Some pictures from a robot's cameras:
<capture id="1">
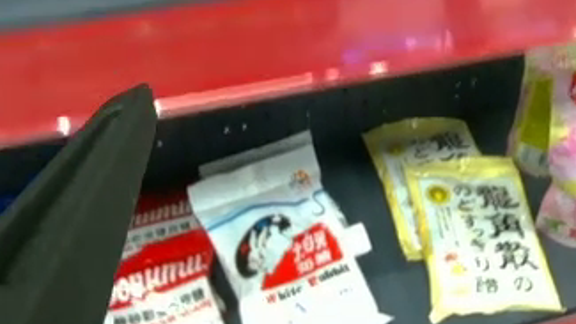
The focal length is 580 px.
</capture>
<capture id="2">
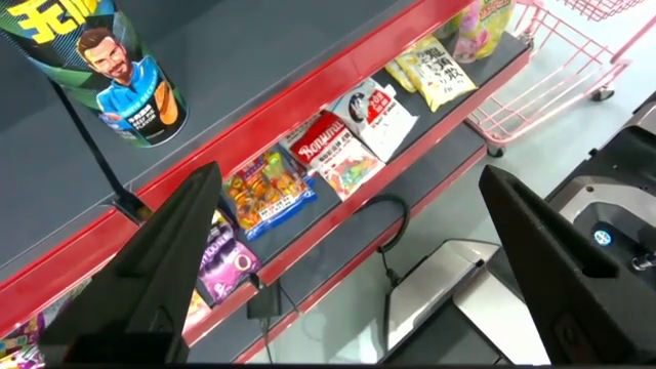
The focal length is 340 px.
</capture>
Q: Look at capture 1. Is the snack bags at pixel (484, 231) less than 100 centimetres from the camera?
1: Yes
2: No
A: 1
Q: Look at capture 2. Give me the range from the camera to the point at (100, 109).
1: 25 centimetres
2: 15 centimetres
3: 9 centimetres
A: 1
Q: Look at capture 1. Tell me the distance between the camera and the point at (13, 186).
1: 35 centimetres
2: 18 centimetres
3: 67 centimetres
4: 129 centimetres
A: 3
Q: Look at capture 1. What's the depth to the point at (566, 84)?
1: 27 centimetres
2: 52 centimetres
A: 2
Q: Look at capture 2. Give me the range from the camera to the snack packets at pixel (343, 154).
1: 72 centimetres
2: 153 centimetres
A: 1
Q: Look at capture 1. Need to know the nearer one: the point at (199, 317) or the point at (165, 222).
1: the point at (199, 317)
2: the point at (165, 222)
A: 1
